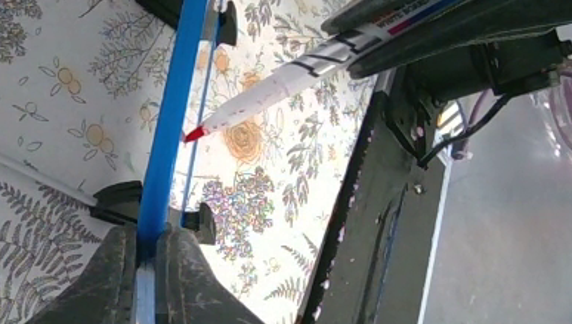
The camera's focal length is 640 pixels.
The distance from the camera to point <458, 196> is 71cm.
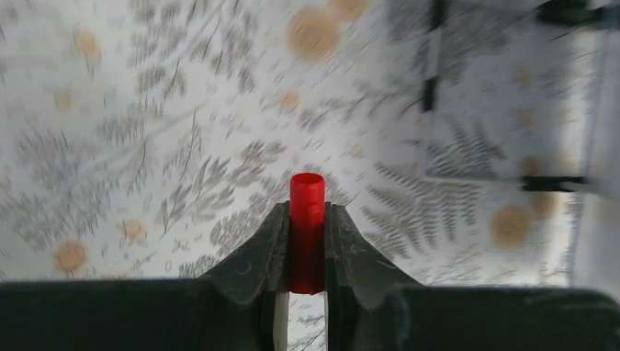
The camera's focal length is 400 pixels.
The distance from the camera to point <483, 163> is 33cm.
